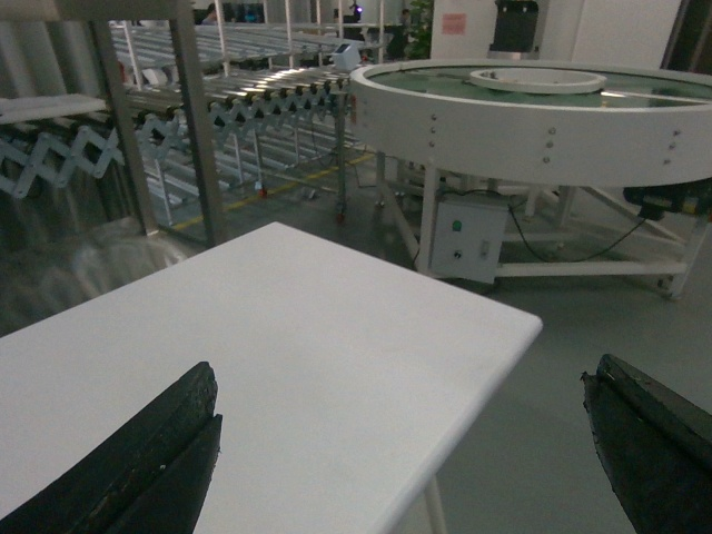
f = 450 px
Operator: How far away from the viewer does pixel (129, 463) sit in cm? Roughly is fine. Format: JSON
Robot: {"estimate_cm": 7}
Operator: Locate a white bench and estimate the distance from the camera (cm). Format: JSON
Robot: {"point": [312, 346], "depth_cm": 53}
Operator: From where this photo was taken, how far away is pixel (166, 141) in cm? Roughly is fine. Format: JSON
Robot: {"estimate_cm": 167}
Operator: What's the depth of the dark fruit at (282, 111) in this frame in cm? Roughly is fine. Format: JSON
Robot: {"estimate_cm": null}
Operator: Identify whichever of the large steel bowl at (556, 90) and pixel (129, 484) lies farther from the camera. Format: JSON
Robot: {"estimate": null}
